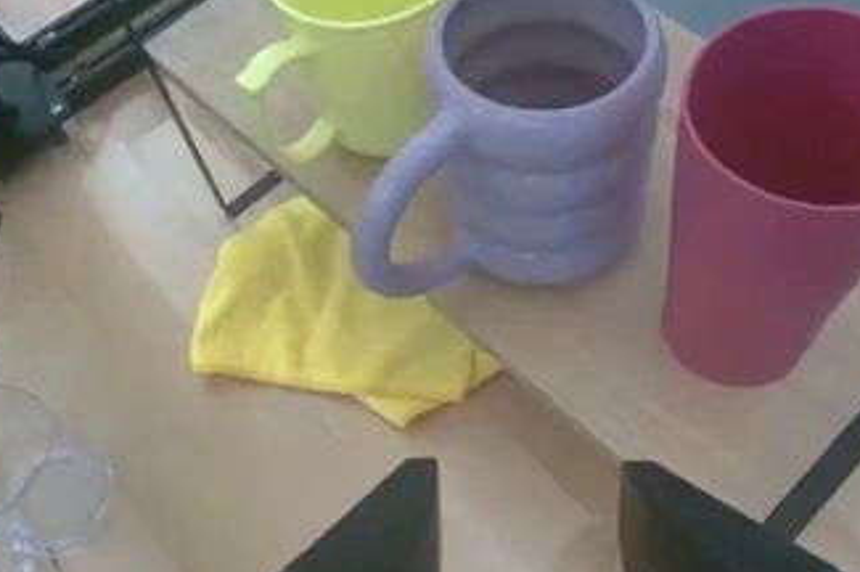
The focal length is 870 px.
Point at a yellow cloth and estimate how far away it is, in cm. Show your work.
Pixel: (295, 329)
Edge pixels: (217, 255), (409, 421)
Apparent span = sqrt((409 - 217)**2 + (421 - 255)**2) = 254 px
Actual span ~ 16.0 cm
Distance = focal length * actual span / apparent span = 870 * 16.0 / 254 = 54.8 cm
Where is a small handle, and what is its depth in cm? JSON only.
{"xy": [289, 51], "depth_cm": 34.7}
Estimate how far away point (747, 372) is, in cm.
33.0
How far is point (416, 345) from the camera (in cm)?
51.4
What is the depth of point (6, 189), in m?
0.622
